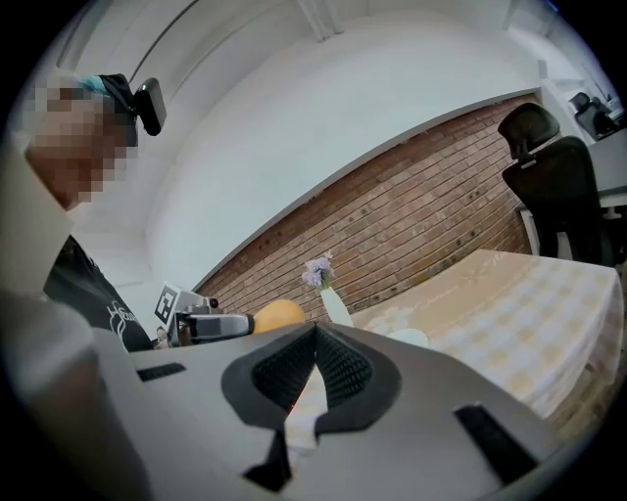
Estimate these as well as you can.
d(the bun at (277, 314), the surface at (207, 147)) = 170.0 centimetres
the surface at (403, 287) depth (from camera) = 75.5 centimetres
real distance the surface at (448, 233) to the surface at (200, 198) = 186.0 centimetres
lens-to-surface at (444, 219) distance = 65.9 centimetres
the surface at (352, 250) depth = 84.7 centimetres
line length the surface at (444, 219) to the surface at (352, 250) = 55.8 centimetres
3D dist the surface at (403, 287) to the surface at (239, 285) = 122.8 centimetres
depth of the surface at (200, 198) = 109.8 centimetres
